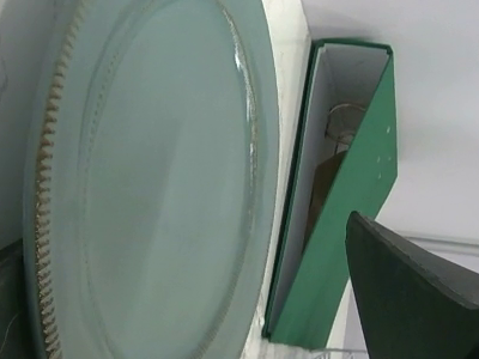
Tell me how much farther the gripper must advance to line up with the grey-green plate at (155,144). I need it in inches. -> Roughly 1.8 in ahead of the tips.
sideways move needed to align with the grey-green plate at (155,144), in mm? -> 22 mm left, approximately.
